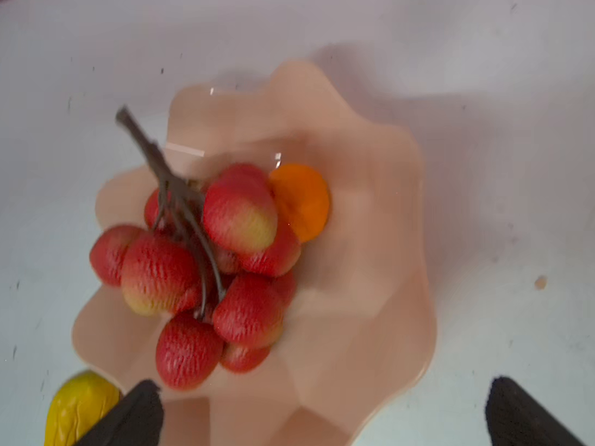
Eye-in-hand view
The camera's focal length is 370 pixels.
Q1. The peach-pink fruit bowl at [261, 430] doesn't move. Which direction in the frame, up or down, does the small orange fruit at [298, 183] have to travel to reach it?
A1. down

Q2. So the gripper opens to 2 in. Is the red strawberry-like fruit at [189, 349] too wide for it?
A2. no

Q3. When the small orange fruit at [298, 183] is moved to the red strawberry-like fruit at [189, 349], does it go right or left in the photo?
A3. left

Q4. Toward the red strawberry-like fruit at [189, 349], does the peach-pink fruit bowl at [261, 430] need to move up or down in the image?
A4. up

